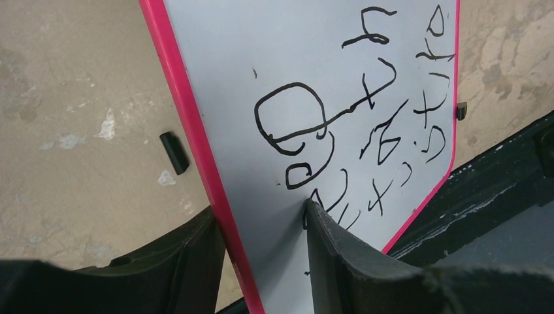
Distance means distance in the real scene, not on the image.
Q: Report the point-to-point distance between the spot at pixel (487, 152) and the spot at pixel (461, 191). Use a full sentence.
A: Measured point to point, the spot at pixel (487, 152) and the spot at pixel (461, 191) are 0.058 m apart.
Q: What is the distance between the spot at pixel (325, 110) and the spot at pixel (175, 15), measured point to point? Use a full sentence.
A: Between the spot at pixel (325, 110) and the spot at pixel (175, 15), the distance is 0.085 m.
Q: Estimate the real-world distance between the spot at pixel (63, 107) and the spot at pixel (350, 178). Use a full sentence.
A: A string stretched from the spot at pixel (63, 107) to the spot at pixel (350, 178) would measure 0.251 m.
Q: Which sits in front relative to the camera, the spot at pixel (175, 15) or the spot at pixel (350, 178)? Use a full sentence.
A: Looking at the spot at pixel (175, 15) and the spot at pixel (350, 178), what sits nearer the lens is the spot at pixel (175, 15).
